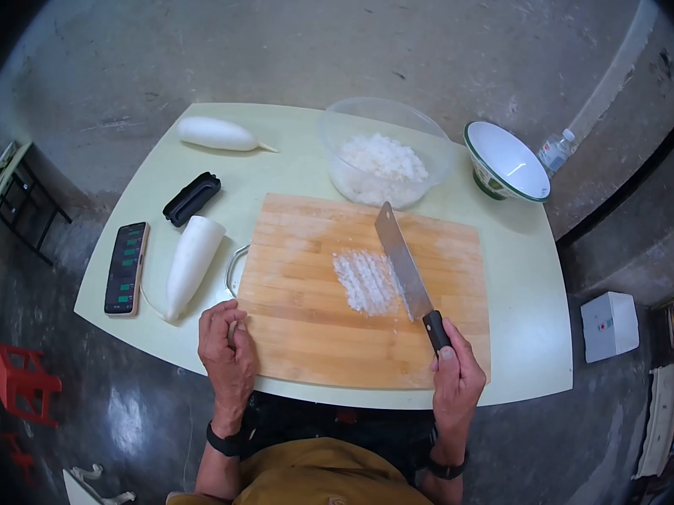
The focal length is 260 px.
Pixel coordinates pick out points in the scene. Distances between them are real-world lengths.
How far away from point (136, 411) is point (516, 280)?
1440 mm

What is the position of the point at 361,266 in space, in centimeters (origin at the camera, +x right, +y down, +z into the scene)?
(3.4, 1.9, 36.1)

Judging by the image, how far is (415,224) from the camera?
413 mm

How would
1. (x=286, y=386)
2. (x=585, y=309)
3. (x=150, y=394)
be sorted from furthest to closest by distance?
(x=585, y=309) > (x=150, y=394) > (x=286, y=386)

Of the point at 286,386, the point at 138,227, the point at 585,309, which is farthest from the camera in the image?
the point at 585,309

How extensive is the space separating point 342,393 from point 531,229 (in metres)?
0.527

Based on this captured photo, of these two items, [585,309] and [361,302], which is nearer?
[361,302]

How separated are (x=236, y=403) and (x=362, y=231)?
0.299 metres

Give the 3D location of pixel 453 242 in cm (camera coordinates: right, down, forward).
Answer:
(19.4, -1.6, 40.3)

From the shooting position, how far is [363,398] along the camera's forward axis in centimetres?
29.8

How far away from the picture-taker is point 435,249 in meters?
0.394

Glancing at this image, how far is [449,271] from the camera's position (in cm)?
37.9

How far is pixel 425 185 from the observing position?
437 mm

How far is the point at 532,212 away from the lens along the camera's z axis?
49.5cm

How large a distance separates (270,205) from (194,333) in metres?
0.226

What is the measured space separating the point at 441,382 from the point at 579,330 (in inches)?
69.01

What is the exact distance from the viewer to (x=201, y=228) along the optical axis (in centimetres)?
32.0

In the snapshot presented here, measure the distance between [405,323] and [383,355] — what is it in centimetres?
5.4

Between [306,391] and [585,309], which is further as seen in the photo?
[585,309]

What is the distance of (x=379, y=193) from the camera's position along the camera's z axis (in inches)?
16.23

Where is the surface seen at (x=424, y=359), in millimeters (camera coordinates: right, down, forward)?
(116, 144, 313)

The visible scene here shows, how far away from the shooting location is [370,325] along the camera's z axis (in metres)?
0.329

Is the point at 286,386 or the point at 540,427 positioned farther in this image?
the point at 540,427
